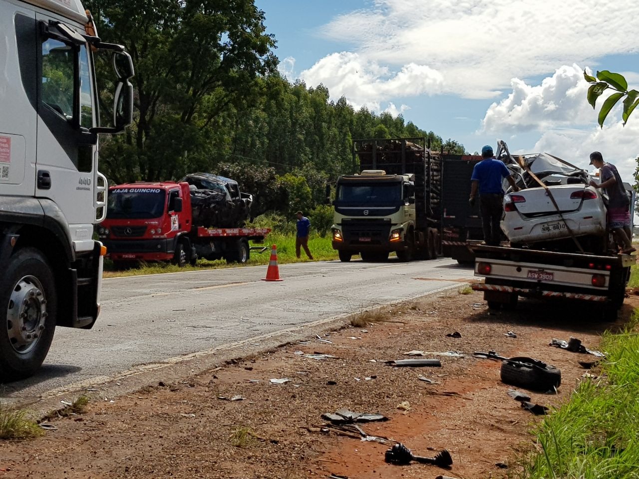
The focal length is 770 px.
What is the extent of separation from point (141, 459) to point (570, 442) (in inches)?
98.0

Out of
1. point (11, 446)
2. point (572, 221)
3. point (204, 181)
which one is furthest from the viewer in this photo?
point (204, 181)

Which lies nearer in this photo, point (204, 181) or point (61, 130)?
point (61, 130)

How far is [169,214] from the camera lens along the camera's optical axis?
22.8 metres

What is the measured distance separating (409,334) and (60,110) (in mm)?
5148

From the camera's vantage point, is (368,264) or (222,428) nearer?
(222,428)

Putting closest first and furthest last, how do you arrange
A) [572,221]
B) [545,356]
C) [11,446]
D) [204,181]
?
[11,446]
[545,356]
[572,221]
[204,181]

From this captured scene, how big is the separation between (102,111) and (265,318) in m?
23.3

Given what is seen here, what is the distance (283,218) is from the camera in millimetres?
53000

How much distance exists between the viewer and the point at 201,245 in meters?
25.0

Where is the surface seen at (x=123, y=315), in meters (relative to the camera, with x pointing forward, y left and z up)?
(10.34, 2.62, -1.02)

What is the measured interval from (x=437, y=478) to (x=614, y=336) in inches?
220

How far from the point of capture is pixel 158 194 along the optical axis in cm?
2283

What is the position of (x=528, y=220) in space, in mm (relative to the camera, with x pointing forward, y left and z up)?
(11641, -3143, 289)

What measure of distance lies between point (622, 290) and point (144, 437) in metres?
8.96

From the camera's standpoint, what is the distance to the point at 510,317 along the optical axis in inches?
472

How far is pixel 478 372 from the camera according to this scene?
7.48 meters

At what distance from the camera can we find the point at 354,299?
13609 mm

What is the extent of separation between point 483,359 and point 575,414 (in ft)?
9.40

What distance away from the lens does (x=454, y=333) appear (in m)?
9.71

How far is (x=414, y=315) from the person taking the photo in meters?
11.8

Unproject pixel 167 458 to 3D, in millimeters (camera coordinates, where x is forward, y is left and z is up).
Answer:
(4238, 830, -1202)

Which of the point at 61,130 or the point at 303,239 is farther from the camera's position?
the point at 303,239
